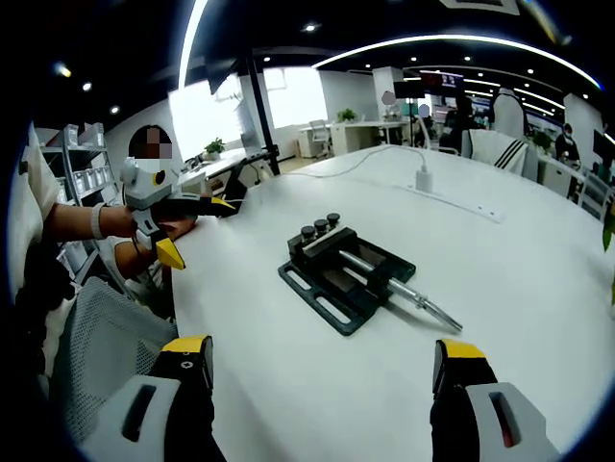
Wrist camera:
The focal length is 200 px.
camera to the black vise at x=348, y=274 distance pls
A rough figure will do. 24 centimeters
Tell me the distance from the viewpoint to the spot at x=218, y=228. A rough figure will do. 48 centimeters
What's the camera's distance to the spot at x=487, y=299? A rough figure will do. 19 centimeters
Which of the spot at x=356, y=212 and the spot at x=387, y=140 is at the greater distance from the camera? the spot at x=387, y=140
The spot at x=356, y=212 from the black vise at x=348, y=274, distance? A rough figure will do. 21 centimeters
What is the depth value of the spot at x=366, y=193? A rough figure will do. 49 centimeters
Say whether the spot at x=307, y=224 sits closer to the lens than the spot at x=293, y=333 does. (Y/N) N
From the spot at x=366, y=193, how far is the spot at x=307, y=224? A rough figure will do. 19 centimeters
